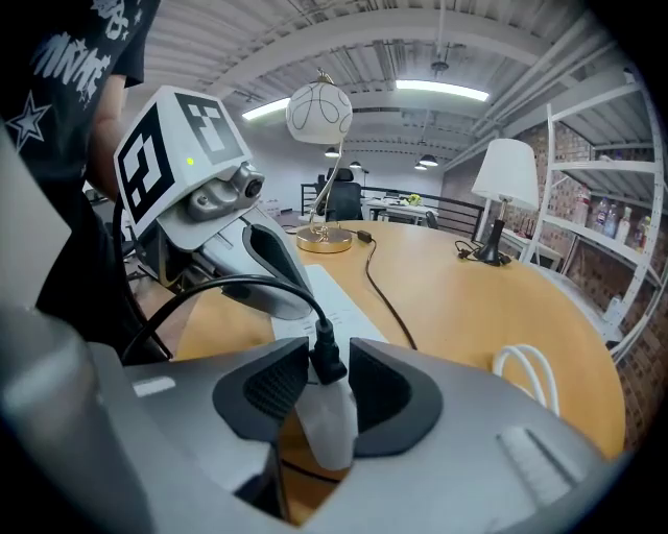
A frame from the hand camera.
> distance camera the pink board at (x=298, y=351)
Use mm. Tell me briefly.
The camera can't see the pink board from here.
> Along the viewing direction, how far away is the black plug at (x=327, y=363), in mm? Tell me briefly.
That's 96 mm.
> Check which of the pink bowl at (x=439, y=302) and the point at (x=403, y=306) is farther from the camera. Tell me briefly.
I can't see the pink bowl here.
